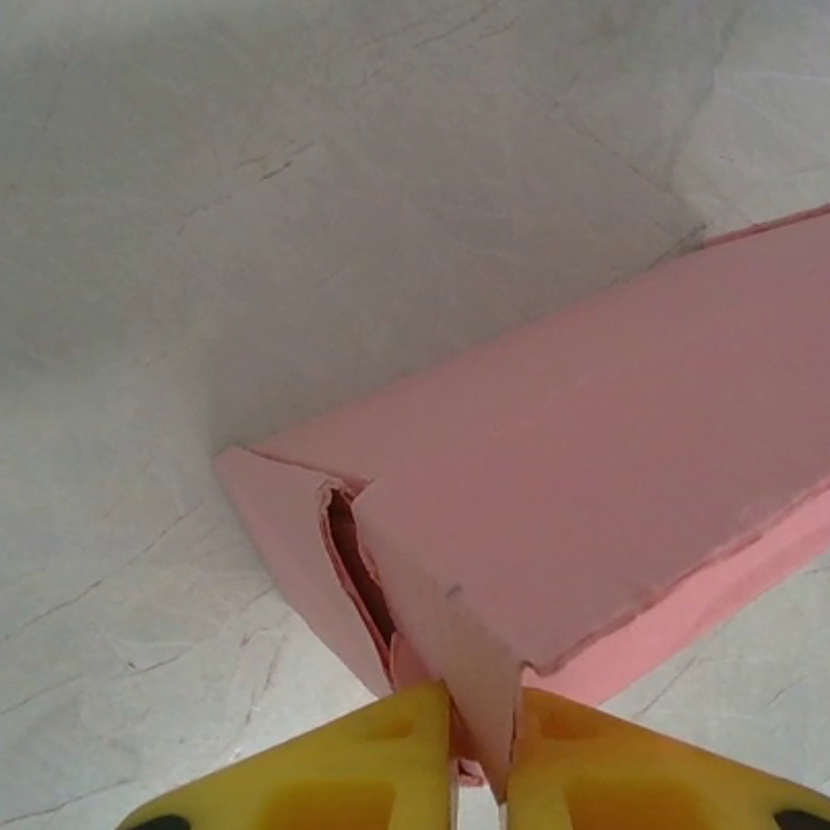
**Question:** Follow the gripper's pointing line: does it get within 0.03 m of the paper box located at (711, 404)? Return a boolean.
**Answer:** False

**Question:** Distance the end effector must still advance to draw even with the paper box located at (711, 404)? Round it.
**Answer:** That'd be 0.02 m.

